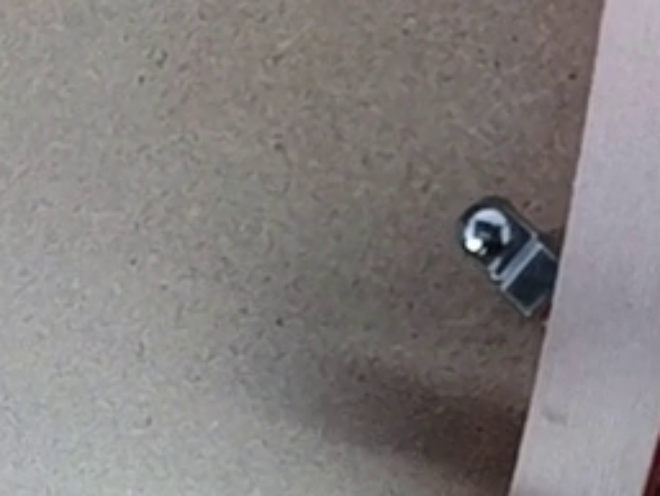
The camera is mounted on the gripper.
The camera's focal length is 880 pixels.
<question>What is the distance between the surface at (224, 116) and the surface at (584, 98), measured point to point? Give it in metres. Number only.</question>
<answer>0.052</answer>
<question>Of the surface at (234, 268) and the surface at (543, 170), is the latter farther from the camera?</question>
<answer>no</answer>
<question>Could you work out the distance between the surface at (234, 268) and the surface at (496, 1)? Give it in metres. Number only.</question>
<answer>0.052</answer>
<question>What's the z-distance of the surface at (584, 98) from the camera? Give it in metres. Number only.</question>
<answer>0.102</answer>
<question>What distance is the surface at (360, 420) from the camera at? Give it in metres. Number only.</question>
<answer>0.119</answer>
